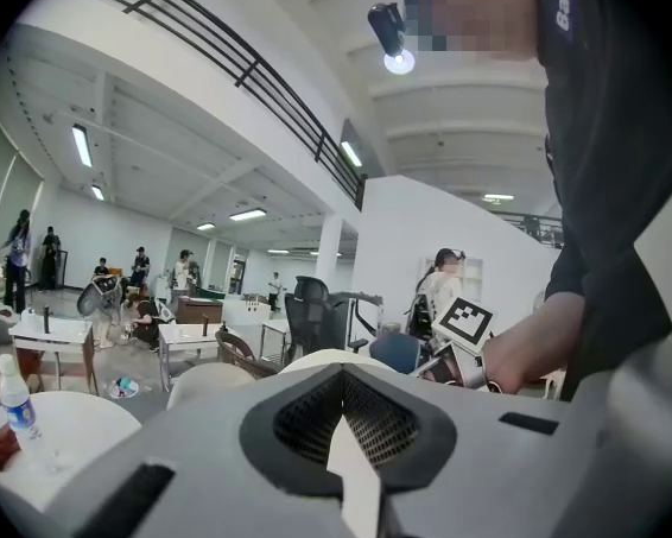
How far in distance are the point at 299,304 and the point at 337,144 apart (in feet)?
11.009

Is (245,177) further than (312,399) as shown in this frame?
Yes

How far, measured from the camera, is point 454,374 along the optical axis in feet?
0.530

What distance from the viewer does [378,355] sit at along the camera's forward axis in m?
1.297

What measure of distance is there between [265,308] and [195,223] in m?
3.478

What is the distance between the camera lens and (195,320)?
271.1 cm

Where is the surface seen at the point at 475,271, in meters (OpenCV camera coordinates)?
(2.237, 0.020, 2.444)

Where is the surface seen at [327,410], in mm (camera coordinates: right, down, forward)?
(-5, 78, 82)

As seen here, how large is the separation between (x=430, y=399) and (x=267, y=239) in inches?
234.82

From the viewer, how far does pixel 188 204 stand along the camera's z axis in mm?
3412

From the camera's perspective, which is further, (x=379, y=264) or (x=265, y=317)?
(x=265, y=317)

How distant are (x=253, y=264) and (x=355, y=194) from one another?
3965 mm

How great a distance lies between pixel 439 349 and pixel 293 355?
49.81 inches

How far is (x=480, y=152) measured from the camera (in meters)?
3.715

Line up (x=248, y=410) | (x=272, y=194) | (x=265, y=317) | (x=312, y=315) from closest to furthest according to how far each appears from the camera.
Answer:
1. (x=248, y=410)
2. (x=312, y=315)
3. (x=272, y=194)
4. (x=265, y=317)

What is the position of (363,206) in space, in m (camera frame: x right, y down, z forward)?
(0.591, -1.349, 3.697)

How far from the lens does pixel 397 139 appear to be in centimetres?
440.5

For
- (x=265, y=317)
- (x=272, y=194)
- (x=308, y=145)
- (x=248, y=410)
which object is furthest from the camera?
(x=265, y=317)

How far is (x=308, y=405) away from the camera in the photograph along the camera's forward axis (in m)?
0.071

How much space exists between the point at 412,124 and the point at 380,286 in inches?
168.58

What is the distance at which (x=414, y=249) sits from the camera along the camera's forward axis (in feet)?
9.851

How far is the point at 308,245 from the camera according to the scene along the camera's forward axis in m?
5.380

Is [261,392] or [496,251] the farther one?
[496,251]
